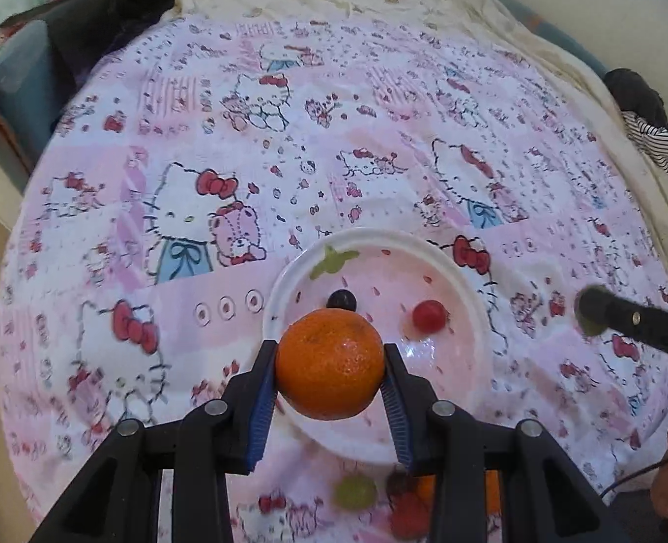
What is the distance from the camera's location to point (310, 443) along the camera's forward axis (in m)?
0.196

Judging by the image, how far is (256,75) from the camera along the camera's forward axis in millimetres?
366

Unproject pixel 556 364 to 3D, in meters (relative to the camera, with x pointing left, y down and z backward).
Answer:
(-0.244, 0.100, -0.254)

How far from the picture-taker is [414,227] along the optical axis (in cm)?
29.7

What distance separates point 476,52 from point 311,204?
0.744 m

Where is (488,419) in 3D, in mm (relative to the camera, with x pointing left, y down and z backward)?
(-144, 136, -230)

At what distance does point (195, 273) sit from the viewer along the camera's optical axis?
231 mm

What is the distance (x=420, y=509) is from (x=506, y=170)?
41.6 centimetres

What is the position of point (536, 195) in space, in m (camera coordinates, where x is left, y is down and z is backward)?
(-0.289, -0.109, -0.352)

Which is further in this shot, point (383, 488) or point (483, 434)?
point (383, 488)

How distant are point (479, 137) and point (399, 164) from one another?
0.552 ft

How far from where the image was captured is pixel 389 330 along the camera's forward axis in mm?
259

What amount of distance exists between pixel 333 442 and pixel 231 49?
0.585 meters

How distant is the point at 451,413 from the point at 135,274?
0.245m

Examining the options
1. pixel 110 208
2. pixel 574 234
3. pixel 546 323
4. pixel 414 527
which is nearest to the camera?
pixel 414 527

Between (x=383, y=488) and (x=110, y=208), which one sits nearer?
(x=383, y=488)

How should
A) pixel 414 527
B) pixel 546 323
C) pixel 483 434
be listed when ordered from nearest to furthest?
1. pixel 483 434
2. pixel 414 527
3. pixel 546 323

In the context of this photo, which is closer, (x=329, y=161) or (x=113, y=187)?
(x=113, y=187)

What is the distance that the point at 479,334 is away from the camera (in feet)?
0.825

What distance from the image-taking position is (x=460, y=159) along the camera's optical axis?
0.351 metres

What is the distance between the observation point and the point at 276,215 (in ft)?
0.888

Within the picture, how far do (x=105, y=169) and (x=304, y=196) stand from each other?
0.696 feet

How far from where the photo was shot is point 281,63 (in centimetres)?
38.8
